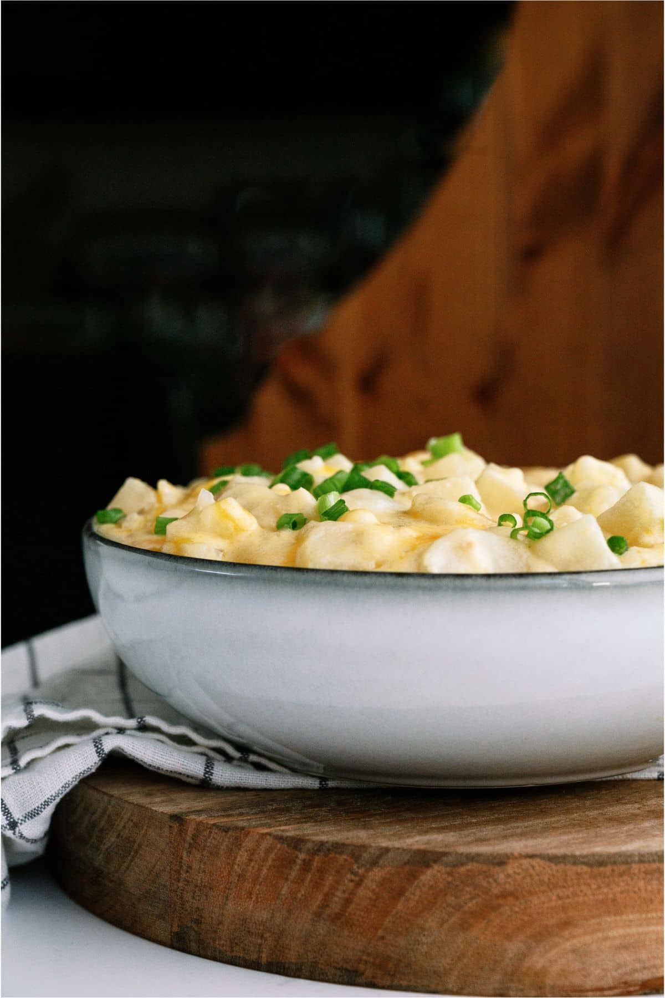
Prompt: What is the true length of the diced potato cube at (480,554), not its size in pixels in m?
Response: 0.030

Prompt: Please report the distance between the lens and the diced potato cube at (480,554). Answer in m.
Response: 0.377

